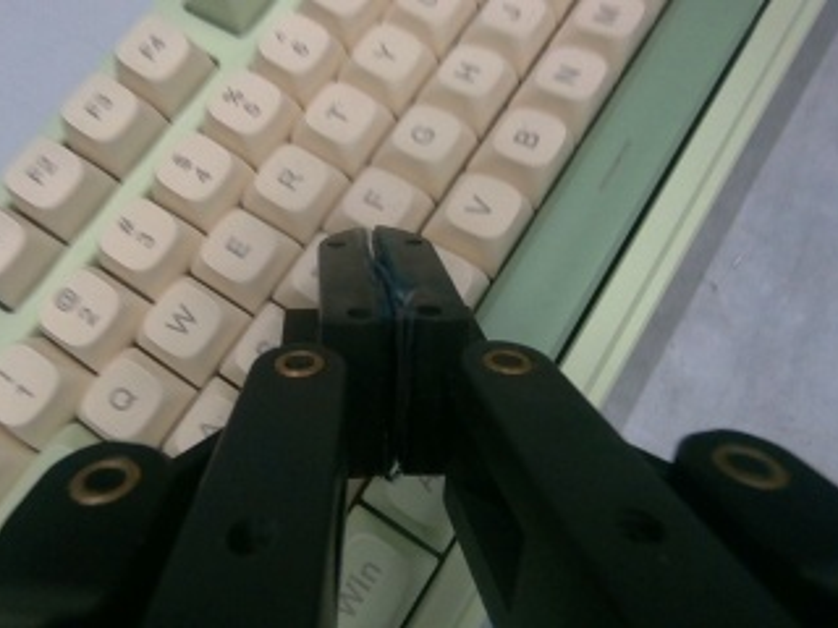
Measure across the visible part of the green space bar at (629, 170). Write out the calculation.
Real size ~ 1.7 cm
Endpoints: (583, 143), (655, 186)
Size in pixels = sqrt((655 - 583)**2 + (186 - 143)**2) = 84 px
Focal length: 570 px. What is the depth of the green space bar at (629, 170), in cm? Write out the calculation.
Distance from the camera = focal length * real size / size in pixels = 570 * 1.7 / 84 = 11.5 cm
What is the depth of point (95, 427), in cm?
10.9
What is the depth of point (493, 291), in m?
0.113
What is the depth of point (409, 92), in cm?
12.9
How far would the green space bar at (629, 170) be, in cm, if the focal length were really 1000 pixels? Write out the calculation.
Distance from the camera = focal length * real size / size in pixels = 1000 * 1.7 / 84 = 20.2 cm
